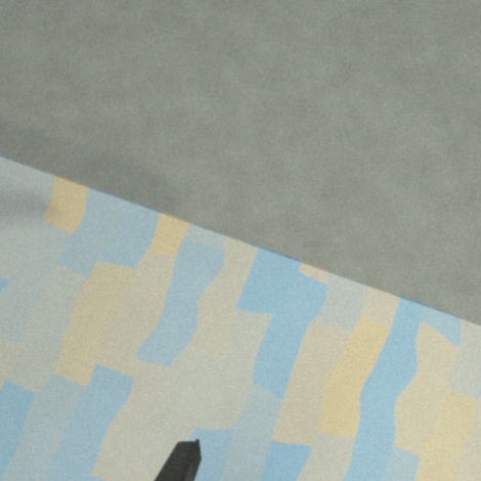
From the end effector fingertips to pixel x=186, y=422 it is 17.8 cm.
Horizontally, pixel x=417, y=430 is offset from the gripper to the right.
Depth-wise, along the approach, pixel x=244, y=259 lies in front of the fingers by 19.0 cm.
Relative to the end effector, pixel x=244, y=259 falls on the left.
